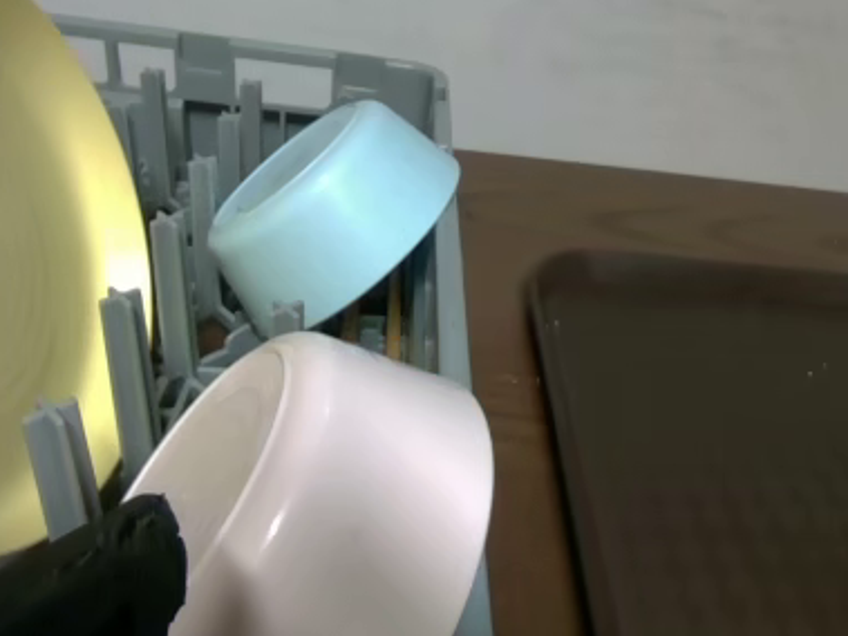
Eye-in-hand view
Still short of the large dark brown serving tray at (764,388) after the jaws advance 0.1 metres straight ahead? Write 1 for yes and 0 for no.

1

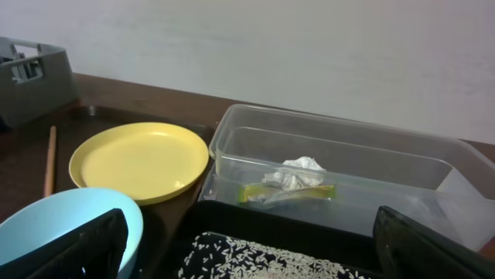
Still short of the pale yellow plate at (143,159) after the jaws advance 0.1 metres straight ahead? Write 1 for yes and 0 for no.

1

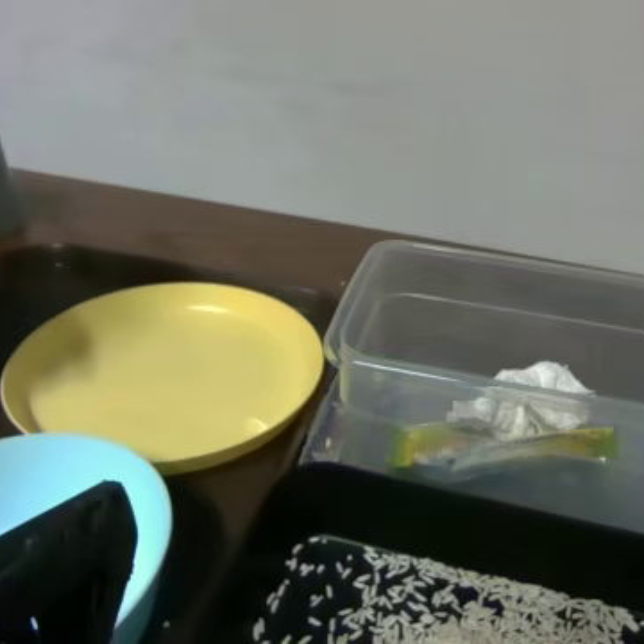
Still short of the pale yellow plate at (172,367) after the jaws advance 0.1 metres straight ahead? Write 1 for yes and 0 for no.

1

